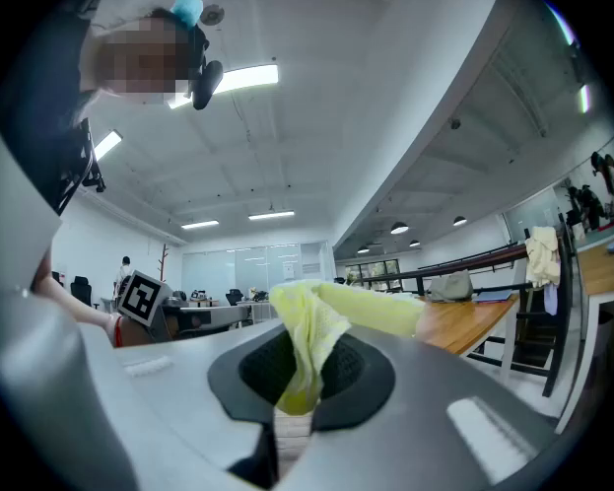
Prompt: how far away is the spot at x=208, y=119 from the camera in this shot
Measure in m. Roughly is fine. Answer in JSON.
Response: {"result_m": 1.9}

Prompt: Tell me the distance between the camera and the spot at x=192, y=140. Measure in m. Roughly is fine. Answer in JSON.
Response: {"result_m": 2.2}

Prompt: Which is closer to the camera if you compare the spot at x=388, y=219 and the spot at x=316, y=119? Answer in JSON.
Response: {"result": "spot at x=316, y=119"}

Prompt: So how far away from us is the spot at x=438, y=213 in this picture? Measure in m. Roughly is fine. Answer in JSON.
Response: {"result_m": 5.2}

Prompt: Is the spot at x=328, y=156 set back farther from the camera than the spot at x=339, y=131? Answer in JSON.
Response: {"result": true}

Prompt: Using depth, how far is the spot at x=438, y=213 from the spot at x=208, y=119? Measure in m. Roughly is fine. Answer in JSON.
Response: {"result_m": 8.2}

